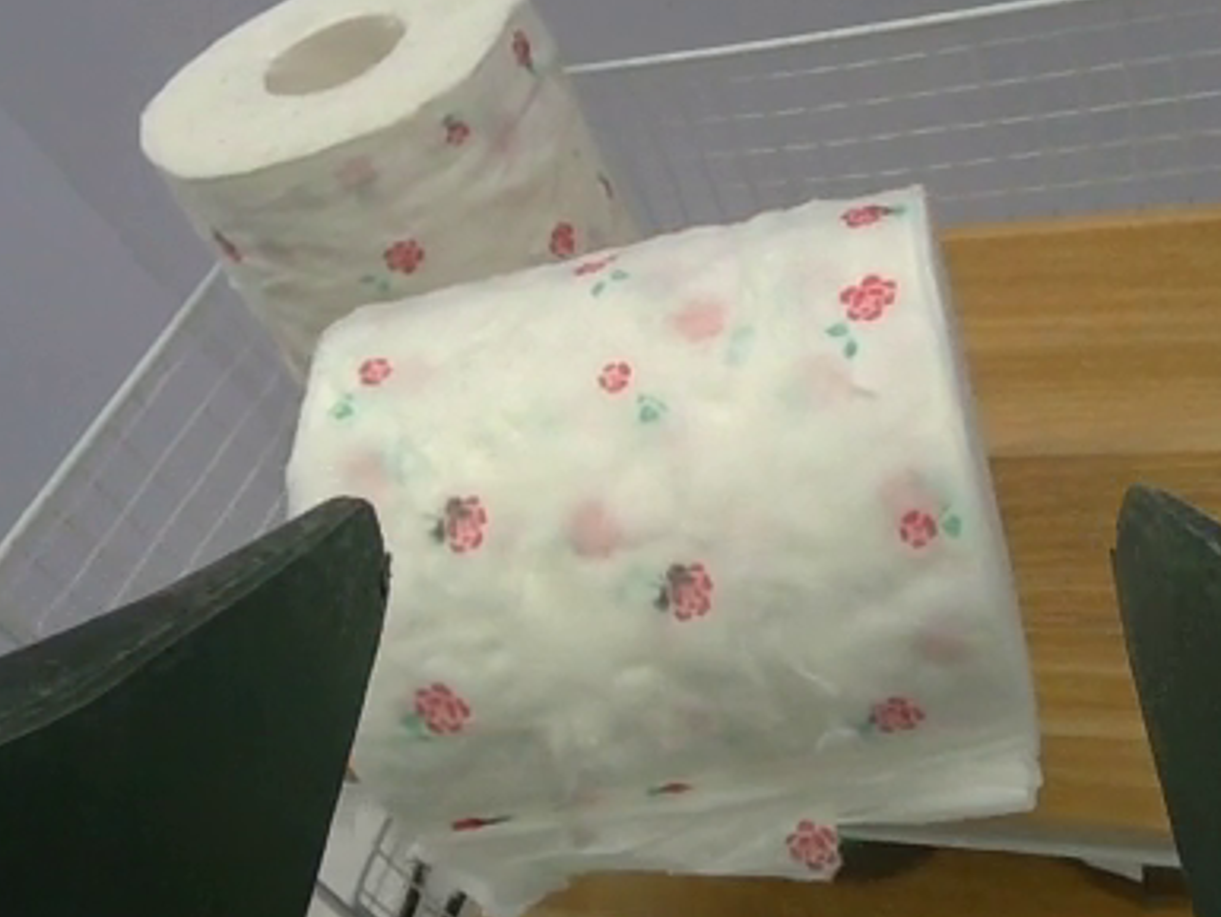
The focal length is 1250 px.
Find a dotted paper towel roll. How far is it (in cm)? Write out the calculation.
Pixel: (382, 141)
Endpoints: (202, 229), (563, 74)
Apparent size = sqrt((563 - 202)^2 + (229 - 74)^2) = 393 px
Actual size: about 9.7 cm
Depth = focal length * actual size / apparent size = 1250 * 9.7 / 393 = 30.9 cm
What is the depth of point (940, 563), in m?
0.19
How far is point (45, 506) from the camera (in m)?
0.30
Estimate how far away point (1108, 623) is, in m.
0.27
